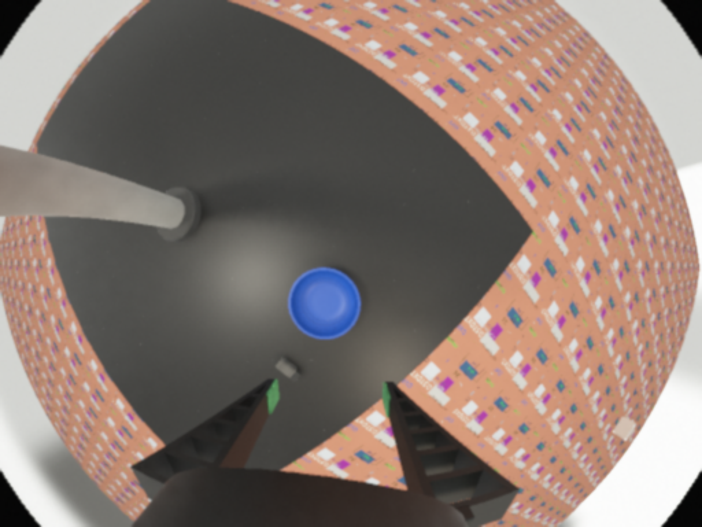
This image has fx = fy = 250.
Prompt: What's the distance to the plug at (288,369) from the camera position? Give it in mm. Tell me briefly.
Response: About 333 mm.

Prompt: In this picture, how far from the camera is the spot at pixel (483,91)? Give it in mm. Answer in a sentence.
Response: The depth is 1143 mm.

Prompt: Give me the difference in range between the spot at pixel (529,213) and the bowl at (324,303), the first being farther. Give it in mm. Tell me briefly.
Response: Around 797 mm, I think.

